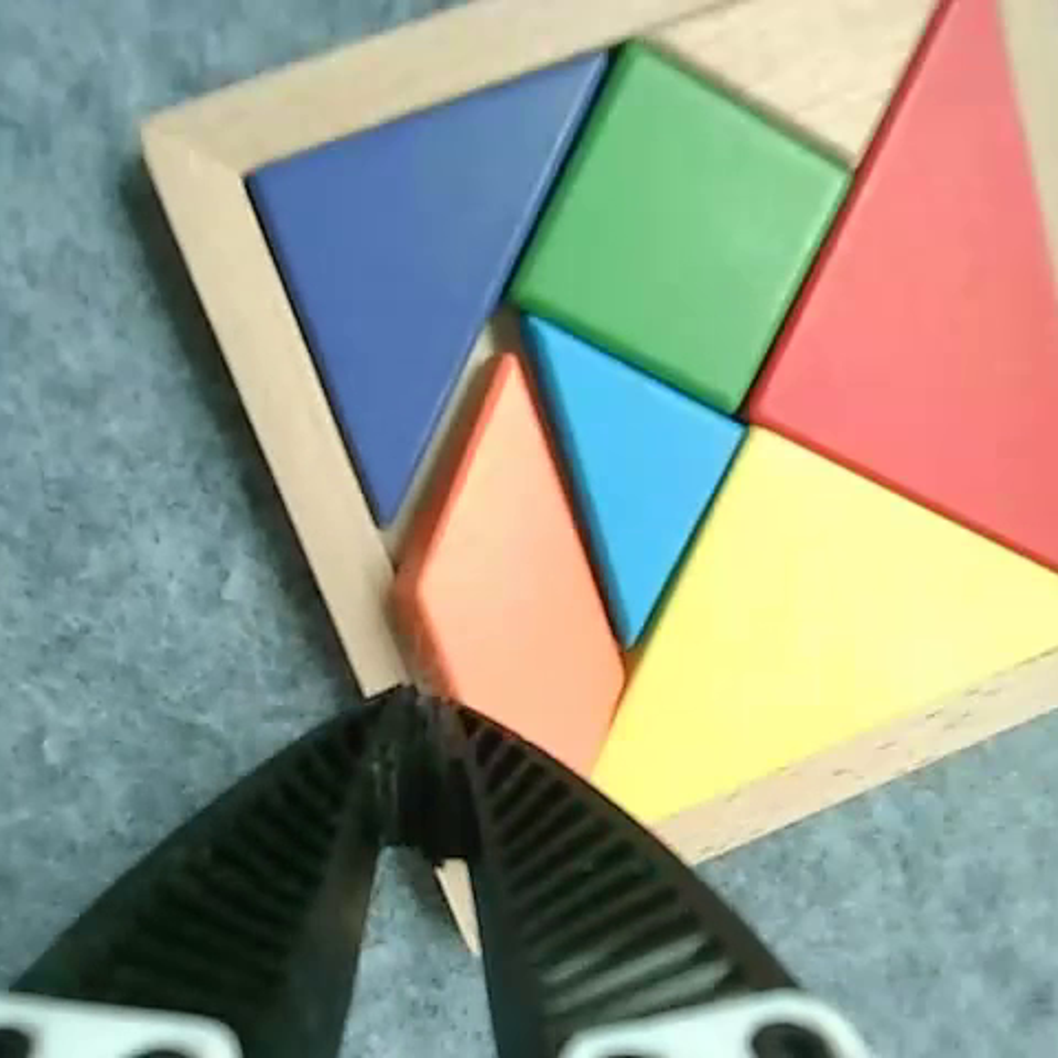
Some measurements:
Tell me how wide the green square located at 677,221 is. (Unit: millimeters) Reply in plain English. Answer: The green square located at 677,221 is roughly 35 mm across.
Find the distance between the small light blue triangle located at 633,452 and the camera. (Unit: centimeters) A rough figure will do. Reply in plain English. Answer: The camera is separated from the small light blue triangle located at 633,452 by 13 cm.
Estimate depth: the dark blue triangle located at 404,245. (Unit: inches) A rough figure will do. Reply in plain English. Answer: The dark blue triangle located at 404,245 appears at a camera distance of 5 in.
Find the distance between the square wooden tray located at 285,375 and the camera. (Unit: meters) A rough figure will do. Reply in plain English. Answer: The depth of the square wooden tray located at 285,375 is 0.13 m.
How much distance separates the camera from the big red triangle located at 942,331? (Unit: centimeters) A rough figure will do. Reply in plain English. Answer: The depth of the big red triangle located at 942,331 is 14 cm.
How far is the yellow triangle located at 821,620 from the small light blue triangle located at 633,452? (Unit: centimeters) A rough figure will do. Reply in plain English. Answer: A straight line from the yellow triangle located at 821,620 to the small light blue triangle located at 633,452 would be 4 cm long.
